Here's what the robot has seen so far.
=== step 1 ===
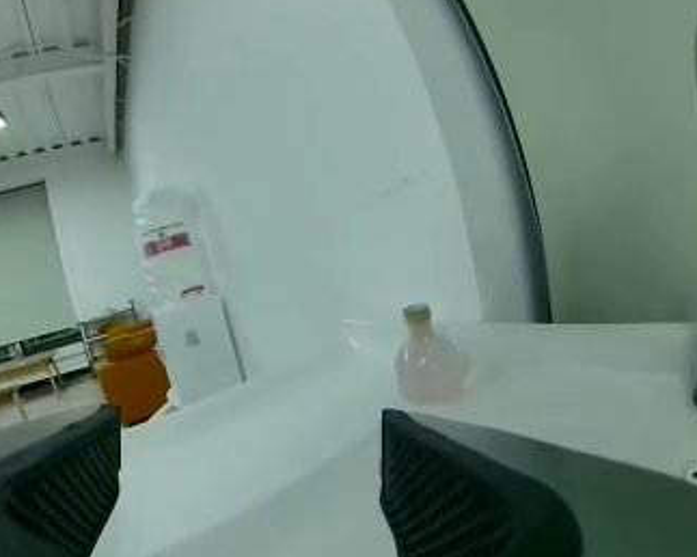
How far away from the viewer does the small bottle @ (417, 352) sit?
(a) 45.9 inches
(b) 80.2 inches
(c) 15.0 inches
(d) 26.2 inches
c
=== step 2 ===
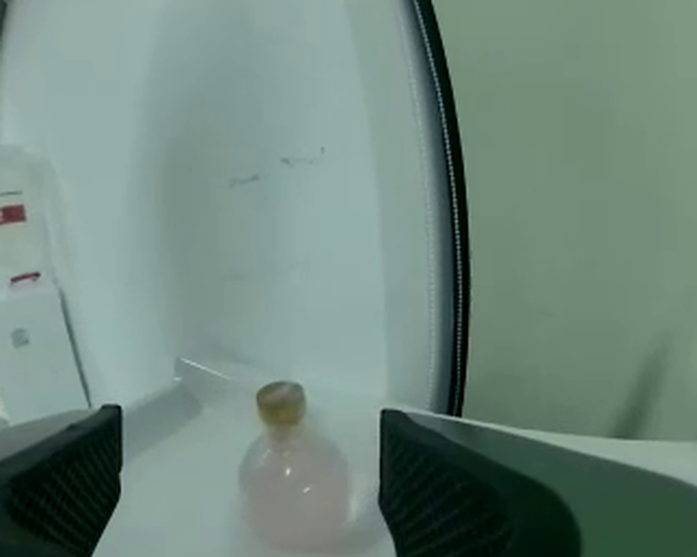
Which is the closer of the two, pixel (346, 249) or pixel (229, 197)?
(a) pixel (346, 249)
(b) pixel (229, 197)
a
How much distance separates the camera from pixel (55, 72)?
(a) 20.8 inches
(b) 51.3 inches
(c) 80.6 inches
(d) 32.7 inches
a
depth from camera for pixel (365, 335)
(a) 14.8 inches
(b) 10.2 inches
b
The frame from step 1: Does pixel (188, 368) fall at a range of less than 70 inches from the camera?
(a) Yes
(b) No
a
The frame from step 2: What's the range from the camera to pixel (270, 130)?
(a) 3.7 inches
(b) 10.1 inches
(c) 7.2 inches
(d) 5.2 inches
b
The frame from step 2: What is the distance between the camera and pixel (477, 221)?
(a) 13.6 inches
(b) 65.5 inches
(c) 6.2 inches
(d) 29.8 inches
a
